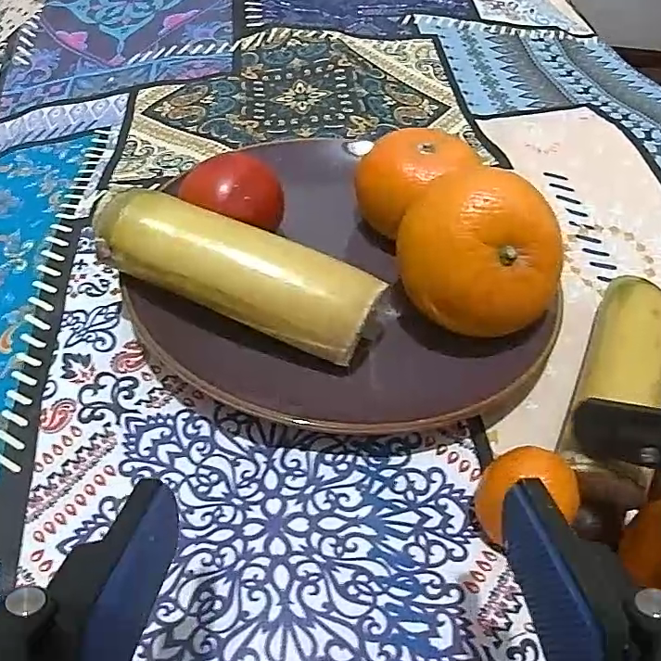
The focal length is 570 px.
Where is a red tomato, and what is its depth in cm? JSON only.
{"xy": [235, 184], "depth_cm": 23.0}
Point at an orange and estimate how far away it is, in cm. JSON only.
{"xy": [405, 158], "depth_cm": 24.9}
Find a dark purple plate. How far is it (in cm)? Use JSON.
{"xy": [421, 375], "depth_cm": 21.7}
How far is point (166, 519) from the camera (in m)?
0.107
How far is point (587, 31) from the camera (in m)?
0.465
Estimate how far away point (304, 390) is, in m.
0.201
